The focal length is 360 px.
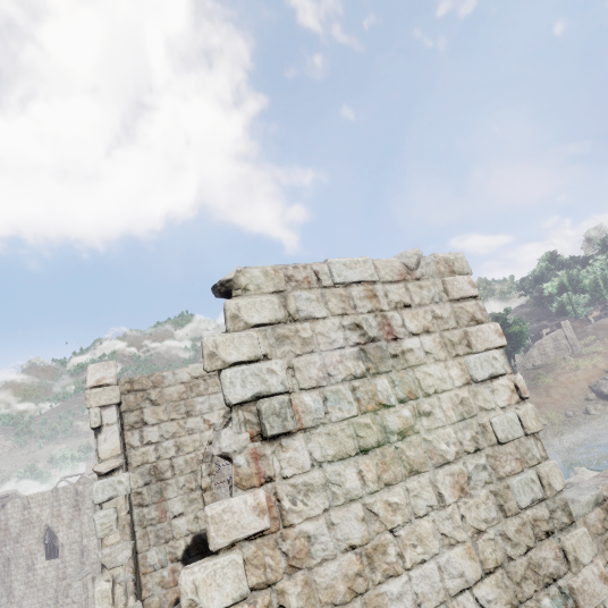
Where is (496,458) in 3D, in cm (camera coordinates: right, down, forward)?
(255, 209, 490)

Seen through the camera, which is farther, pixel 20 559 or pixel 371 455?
pixel 20 559

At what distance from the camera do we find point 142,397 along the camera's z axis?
8.41m

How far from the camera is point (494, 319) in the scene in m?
51.0

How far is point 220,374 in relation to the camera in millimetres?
3808

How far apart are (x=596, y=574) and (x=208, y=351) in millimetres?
5741

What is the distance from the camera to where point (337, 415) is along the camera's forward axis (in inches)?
166

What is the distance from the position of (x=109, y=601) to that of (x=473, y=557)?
4.63 metres

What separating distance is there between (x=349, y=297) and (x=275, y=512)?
272 centimetres

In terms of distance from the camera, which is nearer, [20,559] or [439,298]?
[439,298]

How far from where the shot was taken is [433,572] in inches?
156

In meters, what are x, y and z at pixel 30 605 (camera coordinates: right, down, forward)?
(-23.31, 25.69, 29.14)

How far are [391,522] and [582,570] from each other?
2.93 metres

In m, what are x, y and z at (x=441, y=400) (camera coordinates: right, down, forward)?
(1.83, 1.32, 4.90)

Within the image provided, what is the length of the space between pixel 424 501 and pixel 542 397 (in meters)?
46.4

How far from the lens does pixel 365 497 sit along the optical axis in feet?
13.0

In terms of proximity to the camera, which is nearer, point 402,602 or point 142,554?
point 402,602

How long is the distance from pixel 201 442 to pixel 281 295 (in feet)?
18.9

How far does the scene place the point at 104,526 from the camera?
5.53 metres

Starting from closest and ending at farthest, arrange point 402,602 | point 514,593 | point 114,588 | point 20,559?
point 402,602 < point 514,593 < point 114,588 < point 20,559

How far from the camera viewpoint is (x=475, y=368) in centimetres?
527

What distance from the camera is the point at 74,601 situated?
26.4 metres

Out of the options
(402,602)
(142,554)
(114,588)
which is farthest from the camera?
(142,554)
